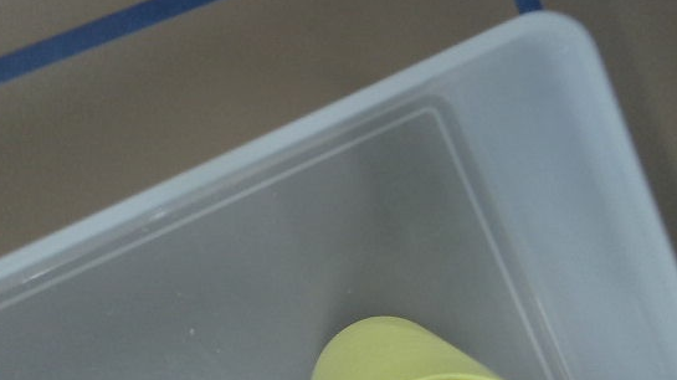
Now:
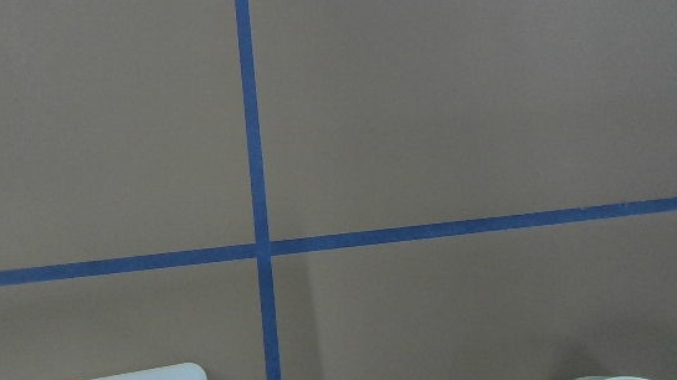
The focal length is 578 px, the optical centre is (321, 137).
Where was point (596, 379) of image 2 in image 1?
out of view
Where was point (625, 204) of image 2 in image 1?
out of view
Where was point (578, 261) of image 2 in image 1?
out of view
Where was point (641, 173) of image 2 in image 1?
out of view
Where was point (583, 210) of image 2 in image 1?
out of view
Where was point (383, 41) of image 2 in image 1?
out of view
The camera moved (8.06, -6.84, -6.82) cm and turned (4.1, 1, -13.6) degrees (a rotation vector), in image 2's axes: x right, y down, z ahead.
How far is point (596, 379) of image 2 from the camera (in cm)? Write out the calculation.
In image 1: out of view, so can't triangulate
Estimated depth ≈ 39.0 cm
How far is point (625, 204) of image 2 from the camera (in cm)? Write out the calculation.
In image 1: out of view, so can't triangulate
Estimated depth ≈ 43.0 cm
